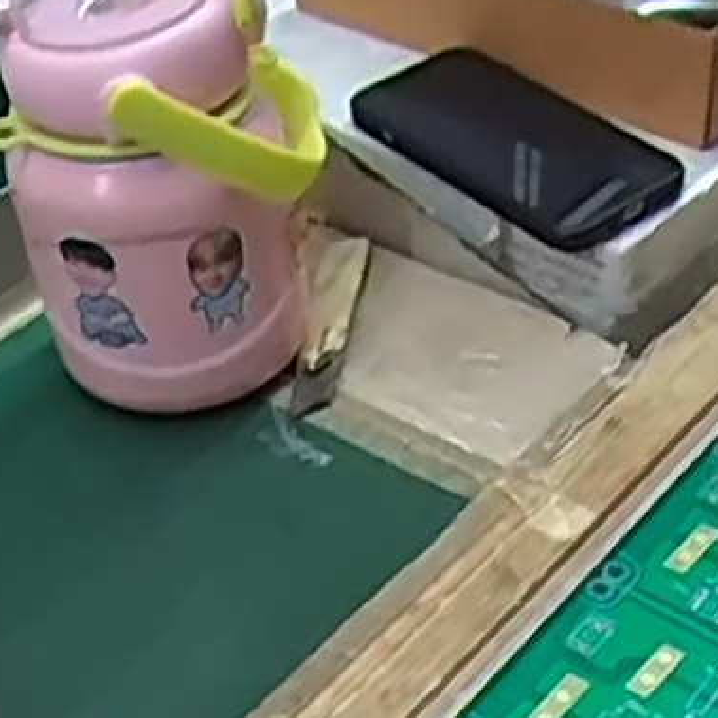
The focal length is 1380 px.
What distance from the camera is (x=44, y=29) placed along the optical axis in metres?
0.480

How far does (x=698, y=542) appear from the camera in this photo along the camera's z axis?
47.4 cm

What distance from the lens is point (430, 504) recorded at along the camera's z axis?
489mm

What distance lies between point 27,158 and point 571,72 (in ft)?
0.818

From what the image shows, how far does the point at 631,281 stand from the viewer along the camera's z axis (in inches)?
22.01

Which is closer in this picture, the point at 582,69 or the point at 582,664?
the point at 582,664

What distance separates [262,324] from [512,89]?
181 mm

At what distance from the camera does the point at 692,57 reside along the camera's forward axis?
570 mm

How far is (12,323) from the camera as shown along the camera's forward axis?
23.73 inches

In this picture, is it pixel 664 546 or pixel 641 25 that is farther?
pixel 641 25

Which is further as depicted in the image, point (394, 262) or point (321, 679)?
point (394, 262)

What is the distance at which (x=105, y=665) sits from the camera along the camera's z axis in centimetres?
45.1

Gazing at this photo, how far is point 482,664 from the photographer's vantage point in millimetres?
441

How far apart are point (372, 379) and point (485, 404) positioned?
0.050m

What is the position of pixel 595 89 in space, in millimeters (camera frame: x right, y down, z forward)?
(105, -120, 610)

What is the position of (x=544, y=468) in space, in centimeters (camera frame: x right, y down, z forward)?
(6.7, 4.0, 49.6)

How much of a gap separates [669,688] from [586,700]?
0.087 ft

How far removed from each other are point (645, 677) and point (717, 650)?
2.7cm

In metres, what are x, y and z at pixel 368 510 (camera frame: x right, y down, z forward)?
(0.003, 0.054, 0.490)

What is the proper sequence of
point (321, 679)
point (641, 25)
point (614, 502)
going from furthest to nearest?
point (641, 25)
point (614, 502)
point (321, 679)

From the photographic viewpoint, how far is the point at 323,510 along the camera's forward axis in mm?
492

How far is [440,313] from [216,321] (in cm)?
10.5

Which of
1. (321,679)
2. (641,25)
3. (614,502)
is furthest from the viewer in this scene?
(641,25)
